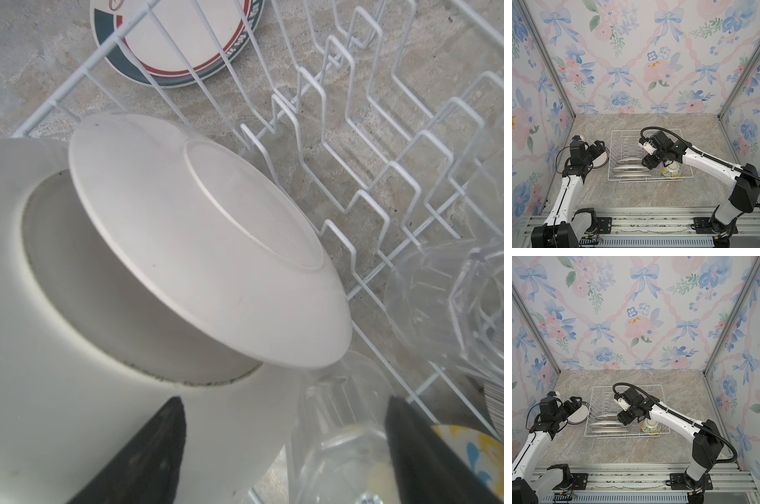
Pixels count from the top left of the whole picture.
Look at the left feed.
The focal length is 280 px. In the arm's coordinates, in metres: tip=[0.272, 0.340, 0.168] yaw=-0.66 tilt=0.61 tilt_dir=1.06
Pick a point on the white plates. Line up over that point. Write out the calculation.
White plates: pixel (206, 245)
Spot straight below the gripper: (300, 340)
Offset right in the picture: about -0.030 m
Offset up in the picture: about 0.054 m
Picture right, in the arm's axes = (cos(yaw), sin(yaw)) = (cos(-0.66), sin(-0.66)) = (0.790, -0.613)
Picture up, in the arm's axes = (-sin(yaw), cos(yaw)) = (0.613, 0.790)
Move = offset right * picture right + offset up * picture up = -0.030 * (0.790, -0.613) + 0.054 * (0.613, 0.790) = (0.009, 0.061) m
Target = tip + move = (0.272, 0.340) + (0.009, 0.061) = (0.281, 0.401) m
Length of the move = sqrt(0.009^2 + 0.061^2) = 0.062 m
Lined up already (within 0.02 m)? 0.062 >= 0.02, so no
